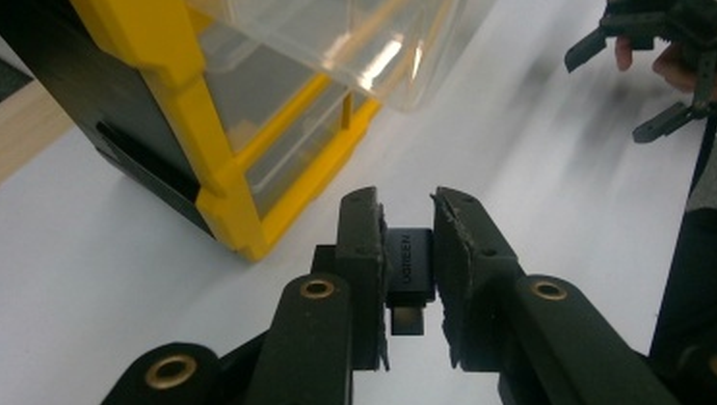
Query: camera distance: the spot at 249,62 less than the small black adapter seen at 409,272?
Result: nope
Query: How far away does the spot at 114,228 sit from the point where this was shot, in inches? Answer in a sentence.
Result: The estimated depth of the spot at 114,228 from the camera is 13in.
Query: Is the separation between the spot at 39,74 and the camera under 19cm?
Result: nope
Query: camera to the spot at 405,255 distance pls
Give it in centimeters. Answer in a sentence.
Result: Measured from the camera, the spot at 405,255 is 11cm away.
